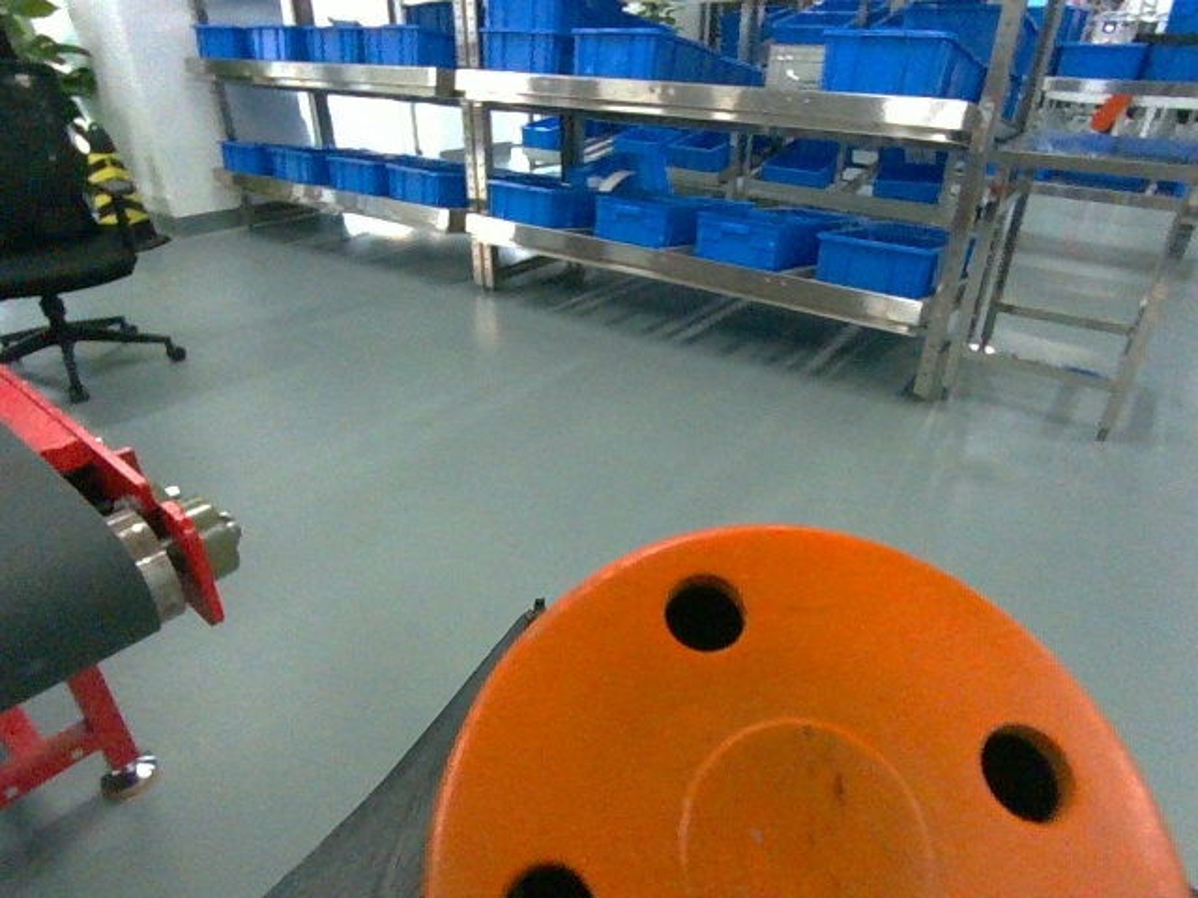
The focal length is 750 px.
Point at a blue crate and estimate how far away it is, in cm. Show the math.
Pixel: (895, 260)
Edges: (821, 246), (941, 266)
Apparent span = sqrt((941 - 821)^2 + (266 - 246)^2) = 122 px
Actual span: about 37.0 cm
Depth = focal length * actual span / apparent span = 750 * 37.0 / 122 = 227.5 cm
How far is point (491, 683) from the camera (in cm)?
8.2
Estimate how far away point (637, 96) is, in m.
2.511
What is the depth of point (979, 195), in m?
2.188
